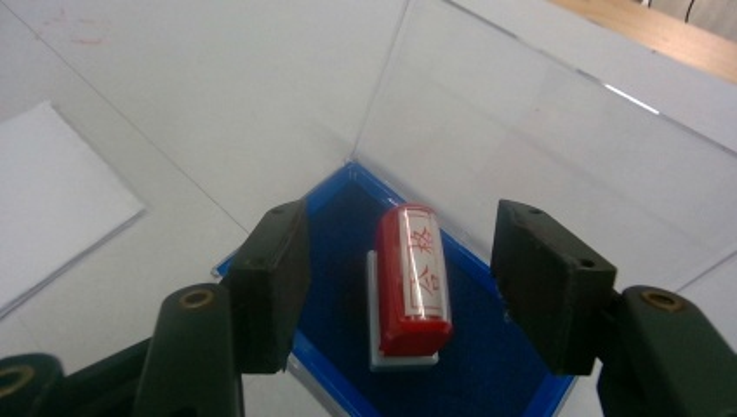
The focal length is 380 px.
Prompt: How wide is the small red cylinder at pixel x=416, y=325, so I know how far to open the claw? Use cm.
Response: About 2.4 centimetres

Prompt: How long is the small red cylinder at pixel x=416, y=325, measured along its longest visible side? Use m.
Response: About 0.055 metres

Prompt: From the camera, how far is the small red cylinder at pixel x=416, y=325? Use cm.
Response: About 11.9 centimetres

